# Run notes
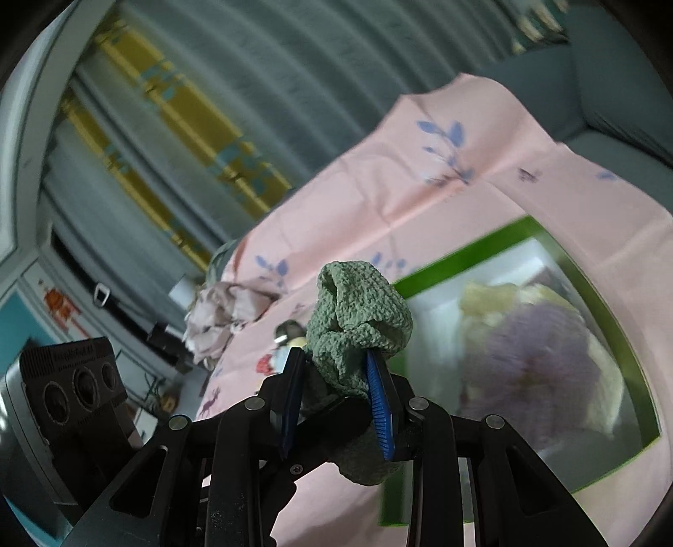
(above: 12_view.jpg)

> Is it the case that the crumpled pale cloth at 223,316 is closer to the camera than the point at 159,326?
Yes.
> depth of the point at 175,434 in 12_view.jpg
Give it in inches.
2.1 in.
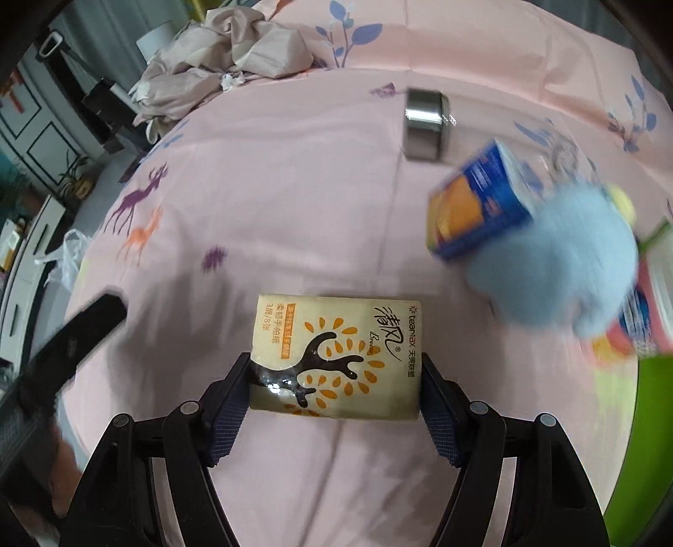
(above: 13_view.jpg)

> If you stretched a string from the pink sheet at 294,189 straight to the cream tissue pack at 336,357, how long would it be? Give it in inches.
5.5 in.
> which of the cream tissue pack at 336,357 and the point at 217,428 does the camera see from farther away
The cream tissue pack at 336,357.
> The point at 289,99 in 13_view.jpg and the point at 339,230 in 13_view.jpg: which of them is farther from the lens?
The point at 289,99 in 13_view.jpg.
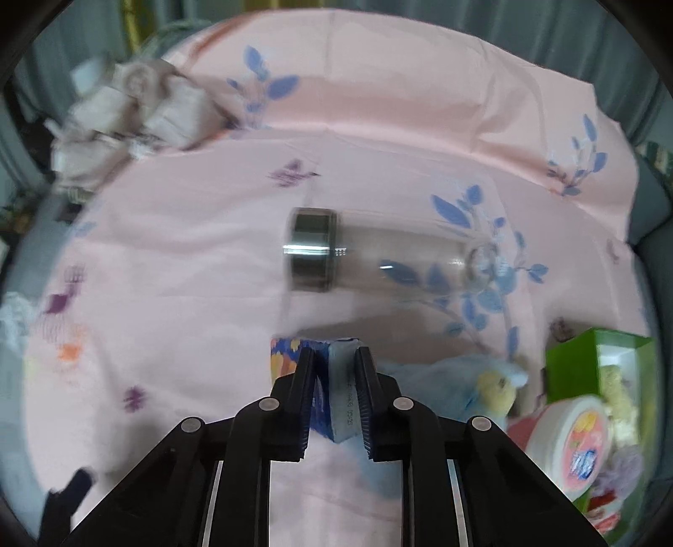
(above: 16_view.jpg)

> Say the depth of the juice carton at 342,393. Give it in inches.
4.3 in.
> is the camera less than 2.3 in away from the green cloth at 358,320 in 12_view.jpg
No.
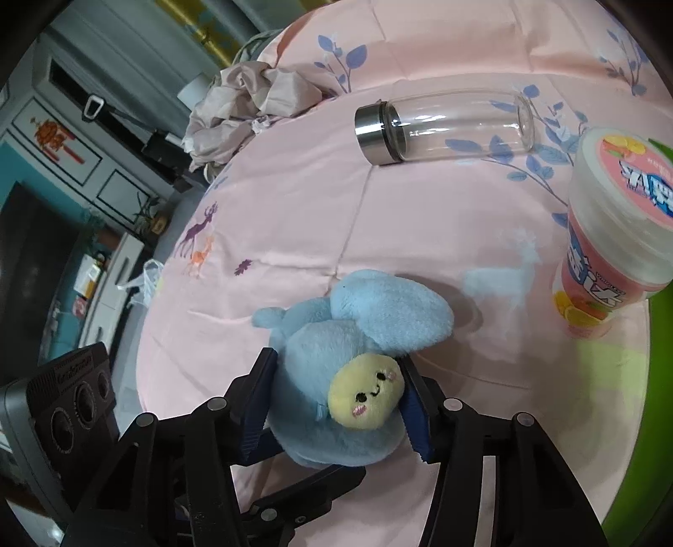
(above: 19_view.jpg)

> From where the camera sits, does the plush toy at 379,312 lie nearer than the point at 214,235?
Yes.
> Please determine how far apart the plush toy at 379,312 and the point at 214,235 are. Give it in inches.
12.8 in.
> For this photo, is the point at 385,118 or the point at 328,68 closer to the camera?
The point at 385,118.
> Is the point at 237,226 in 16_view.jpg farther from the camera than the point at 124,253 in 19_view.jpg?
No.
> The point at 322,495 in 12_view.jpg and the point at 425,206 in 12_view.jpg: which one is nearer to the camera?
The point at 322,495 in 12_view.jpg.
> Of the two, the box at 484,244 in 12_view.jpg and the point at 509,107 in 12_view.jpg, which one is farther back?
The point at 509,107 in 12_view.jpg.
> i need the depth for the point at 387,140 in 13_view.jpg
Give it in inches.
7.7 in.
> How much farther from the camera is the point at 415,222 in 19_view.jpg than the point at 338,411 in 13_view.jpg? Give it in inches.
3.5 in.
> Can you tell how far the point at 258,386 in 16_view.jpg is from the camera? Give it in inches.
7.0 in.
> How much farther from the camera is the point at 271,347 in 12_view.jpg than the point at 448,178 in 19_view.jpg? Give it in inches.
14.3 in.
